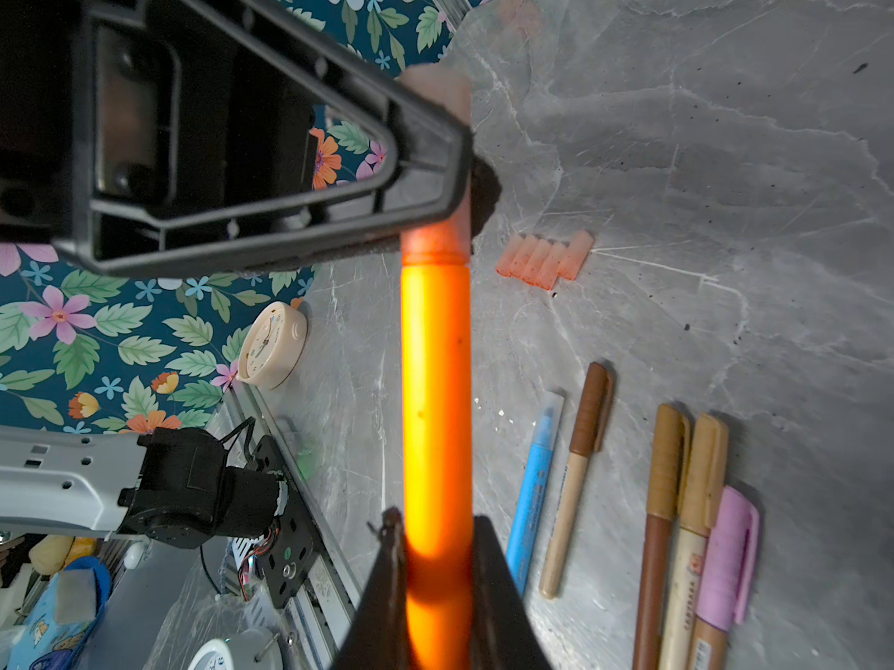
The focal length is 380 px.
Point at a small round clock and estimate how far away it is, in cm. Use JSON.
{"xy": [274, 344], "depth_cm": 51.0}
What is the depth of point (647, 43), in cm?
32.6
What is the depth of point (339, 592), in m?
0.32
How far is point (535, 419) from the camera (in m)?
0.27
